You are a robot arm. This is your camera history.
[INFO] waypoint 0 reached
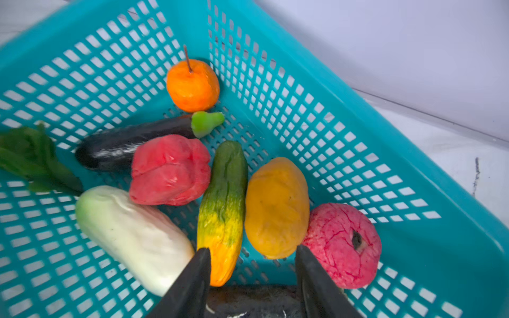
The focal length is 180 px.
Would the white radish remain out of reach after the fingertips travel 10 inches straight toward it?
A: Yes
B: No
B
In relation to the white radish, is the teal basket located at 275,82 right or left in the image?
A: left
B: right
B
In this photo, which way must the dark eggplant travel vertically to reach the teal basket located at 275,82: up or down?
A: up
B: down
A
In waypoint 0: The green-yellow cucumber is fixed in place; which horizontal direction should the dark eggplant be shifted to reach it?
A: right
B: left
A
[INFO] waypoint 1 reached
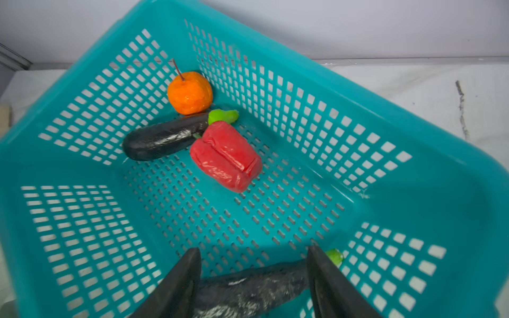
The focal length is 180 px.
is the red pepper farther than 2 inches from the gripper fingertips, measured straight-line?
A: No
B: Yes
B
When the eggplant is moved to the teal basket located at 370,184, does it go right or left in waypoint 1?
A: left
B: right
B
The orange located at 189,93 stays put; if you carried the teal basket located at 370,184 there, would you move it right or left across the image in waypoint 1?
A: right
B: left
B
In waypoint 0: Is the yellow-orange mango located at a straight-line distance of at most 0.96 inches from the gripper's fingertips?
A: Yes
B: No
B
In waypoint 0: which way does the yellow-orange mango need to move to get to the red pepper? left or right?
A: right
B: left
B
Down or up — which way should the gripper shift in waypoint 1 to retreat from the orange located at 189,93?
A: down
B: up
A
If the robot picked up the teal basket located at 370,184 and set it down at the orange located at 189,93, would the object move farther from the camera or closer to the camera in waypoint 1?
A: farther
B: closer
A
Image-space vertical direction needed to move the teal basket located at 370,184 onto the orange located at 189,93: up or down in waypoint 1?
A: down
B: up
B
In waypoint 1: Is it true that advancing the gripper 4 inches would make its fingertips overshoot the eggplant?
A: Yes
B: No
B
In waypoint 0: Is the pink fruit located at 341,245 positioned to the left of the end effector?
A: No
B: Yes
A
